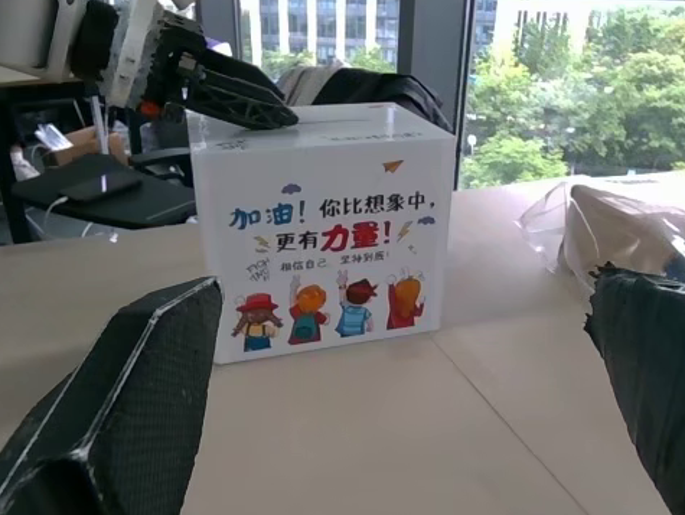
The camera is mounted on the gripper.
Query: Of the surface at 641,240 and the surface at 620,292, is the latter farther from the camera?
Result: no
Query: Estimate depth: the box at 323,240. Use a full sentence.
Result: Looking through the camera, the box at 323,240 is about 353 mm away.
Query: The surface at 114,512: less than 30 mm from camera?
Result: no
Query: Determine whether the surface at 502,325 is located at a distance greater than 600 mm from the camera.
Result: no
Query: Give me the range from the camera to the surface at 212,153. Use a full sentence.
Result: The surface at 212,153 is at a depth of 325 mm.
Query: How far back from the lens is the surface at 377,462? Use a full sentence.
Result: In this image, the depth of the surface at 377,462 is roughly 309 mm.
Query: How far away from the viewer does the surface at 658,410 sit? Use a full sentence.
Result: The range from the camera to the surface at 658,410 is 79 mm.
